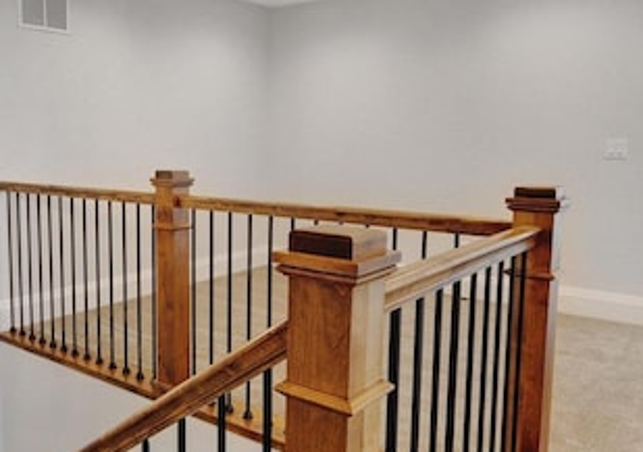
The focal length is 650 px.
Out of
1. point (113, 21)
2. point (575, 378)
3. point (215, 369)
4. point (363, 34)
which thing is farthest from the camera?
point (363, 34)

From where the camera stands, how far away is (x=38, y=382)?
3.81 metres

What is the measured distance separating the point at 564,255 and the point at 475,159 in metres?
0.91

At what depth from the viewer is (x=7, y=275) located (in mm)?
3971

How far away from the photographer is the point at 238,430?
2.92m

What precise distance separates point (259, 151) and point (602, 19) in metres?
2.80

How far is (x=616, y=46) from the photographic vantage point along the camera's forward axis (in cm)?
460

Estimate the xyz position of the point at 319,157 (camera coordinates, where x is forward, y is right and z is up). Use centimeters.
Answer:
(580, -5, 60)

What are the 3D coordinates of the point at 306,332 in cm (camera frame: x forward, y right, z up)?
(109, -3, -18)

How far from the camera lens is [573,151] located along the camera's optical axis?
4786 mm

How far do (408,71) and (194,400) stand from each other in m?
4.46

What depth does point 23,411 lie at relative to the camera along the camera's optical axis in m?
3.93

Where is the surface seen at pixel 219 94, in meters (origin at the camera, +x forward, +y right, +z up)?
(5.51, -0.89, 1.12)

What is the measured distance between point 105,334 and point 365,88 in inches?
115

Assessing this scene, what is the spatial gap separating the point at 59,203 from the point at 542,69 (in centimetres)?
339

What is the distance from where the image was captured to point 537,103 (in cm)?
486

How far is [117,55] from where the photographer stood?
4.56 metres

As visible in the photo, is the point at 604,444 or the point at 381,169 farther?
the point at 381,169

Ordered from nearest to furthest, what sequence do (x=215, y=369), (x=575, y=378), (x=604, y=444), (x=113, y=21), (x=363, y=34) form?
(x=215, y=369)
(x=604, y=444)
(x=575, y=378)
(x=113, y=21)
(x=363, y=34)

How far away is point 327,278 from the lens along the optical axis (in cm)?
104

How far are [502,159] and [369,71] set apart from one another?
127 centimetres

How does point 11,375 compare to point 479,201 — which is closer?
point 11,375
